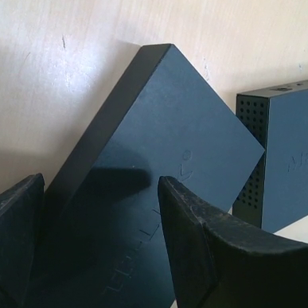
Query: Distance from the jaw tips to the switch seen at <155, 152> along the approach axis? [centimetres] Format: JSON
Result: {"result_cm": 1.4}
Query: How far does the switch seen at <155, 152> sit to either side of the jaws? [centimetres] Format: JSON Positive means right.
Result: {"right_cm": 2.7}
